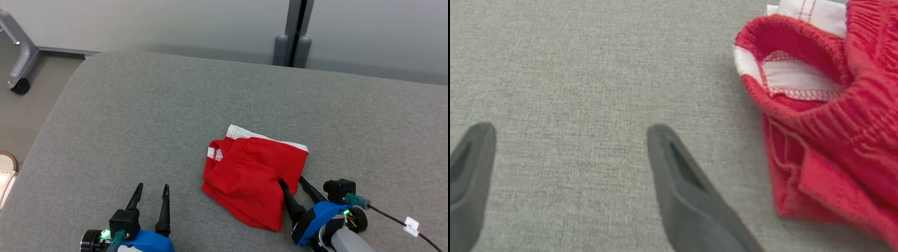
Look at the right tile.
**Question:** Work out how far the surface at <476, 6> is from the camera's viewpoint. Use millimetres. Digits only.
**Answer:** 262

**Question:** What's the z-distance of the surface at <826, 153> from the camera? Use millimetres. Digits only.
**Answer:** 158

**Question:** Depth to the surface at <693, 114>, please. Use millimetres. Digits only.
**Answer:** 204

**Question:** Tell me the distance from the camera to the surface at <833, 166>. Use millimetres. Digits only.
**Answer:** 155

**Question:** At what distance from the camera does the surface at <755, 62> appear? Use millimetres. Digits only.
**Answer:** 212

